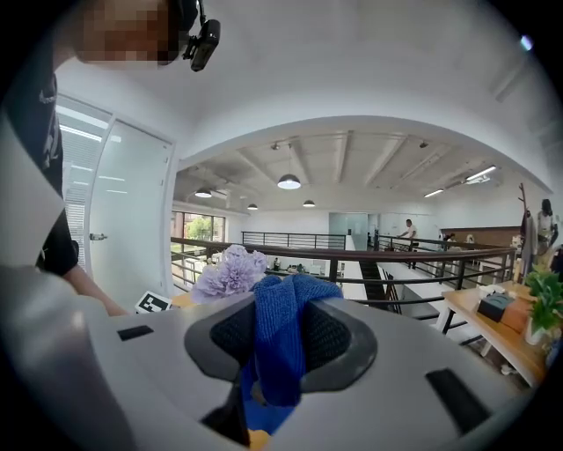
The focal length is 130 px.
Operator: For my depth test, please say which of the surface at (308, 227) and the surface at (236, 162) is the farther object.
Robot: the surface at (308, 227)
Operator: How long would a straight line from the surface at (236, 162) to the surface at (305, 149) be? A rough figure will do. Write numbers in words.
Robot: two hundred thirty-five centimetres
Operator: From the camera's point of view, is the surface at (305, 149) more than 300 centimetres away?
Robot: yes
Operator: Work out how far the surface at (344, 168) is from the camera's viewpoint. A rough figure will do. Write numbers in words.
Robot: four hundred sixty-nine centimetres
Operator: Estimate the camera's range to the surface at (274, 236). A rough figure will do. Write numbers in words.
Robot: seven hundred sixteen centimetres
Operator: Let me check the distance from the surface at (350, 282) to the surface at (308, 227). A rough figure will do. Write numbers in words.
Robot: five hundred seventy-one centimetres
Operator: Guess how far the surface at (197, 211) is from the lens. A rough figure will do. Write numbers in words.
Robot: five hundred five centimetres
Operator: Give the depth of the surface at (350, 282) relative to the camera. A rough figure will do. Write numbers in words.
Robot: ninety-five centimetres
